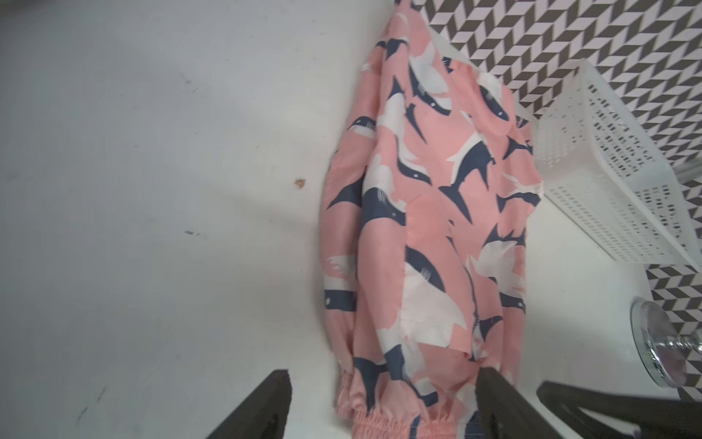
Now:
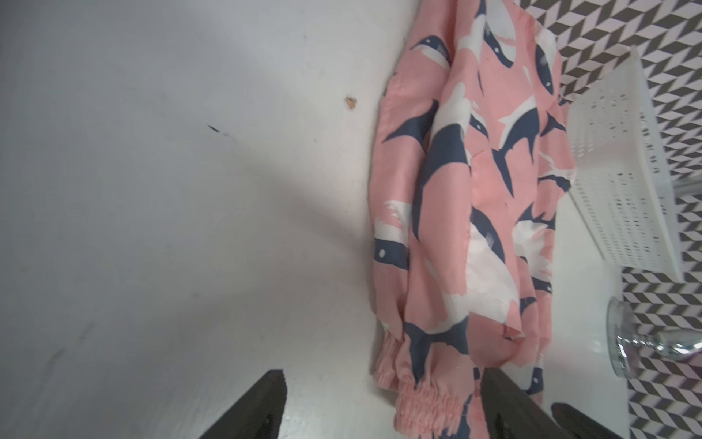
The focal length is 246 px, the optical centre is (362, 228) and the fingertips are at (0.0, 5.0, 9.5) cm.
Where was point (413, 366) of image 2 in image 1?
[366, 395]
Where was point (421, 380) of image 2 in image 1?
[372, 408]
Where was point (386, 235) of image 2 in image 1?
[330, 286]
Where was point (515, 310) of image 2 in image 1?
[461, 333]
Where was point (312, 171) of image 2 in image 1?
[268, 245]
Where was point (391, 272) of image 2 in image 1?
[338, 316]
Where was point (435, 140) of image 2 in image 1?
[364, 201]
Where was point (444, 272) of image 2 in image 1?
[372, 311]
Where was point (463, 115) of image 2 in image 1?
[380, 179]
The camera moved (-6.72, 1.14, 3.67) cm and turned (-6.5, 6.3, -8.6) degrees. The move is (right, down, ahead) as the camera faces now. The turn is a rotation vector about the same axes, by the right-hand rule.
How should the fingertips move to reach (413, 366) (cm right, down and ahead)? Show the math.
Match in image 1: (366, 395)
Lens distortion: small
Corrected for the turn = (366, 395) rotated by (6.5, -6.3, 8.6) degrees = (318, 355)
Shift in x = 318 - 413 = -95 px
Pixels from centre = 318 - 362 = -44 px
Depth = (focal length * move right - pixels from centre * move ahead) / shift = (246 * (-6.72) - (-44) * 3.67) / (-95) = (-1653.12 - (-161.48)) / (-95) = -1491.64 / (-95) = 15.7 cm
Right of the camera: about 3.2 cm
Down from the camera: about 8.2 cm
From the fingertips = (right, down, depth) - fingertips = (3.2, 8.2, 15.7) - (0.0, 5.0, 9.5) = (3.2, 3.2, 6.2) cm
If I closed now, would that point be between the fingertips? no
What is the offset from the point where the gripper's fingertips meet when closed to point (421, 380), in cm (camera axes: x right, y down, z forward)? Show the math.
Match in image 1: (372, 408)
Lens distortion: small
Corrected for the turn = (372, 408) rotated by (6.5, -6.3, 8.6) degrees = (322, 367)
Shift in x = 322 - 421 = -99 px
Pixels from centre = 322 - 362 = -40 px
Depth = (focal length * move right - pixels from centre * move ahead) / shift = (246 * (-6.72) - (-40) * 3.67) / (-99) = (-1653.12 - (-146.8)) / (-99) = -1506.32 / (-99) = 15.2 cm
Right of the camera: about 3.6 cm
Down from the camera: about 8.7 cm
From the fingertips = (right, down, depth) - fingertips = (3.6, 8.7, 15.2) - (0.0, 5.0, 9.5) = (3.6, 3.7, 5.7) cm
If I closed now, would that point be between the fingertips? no
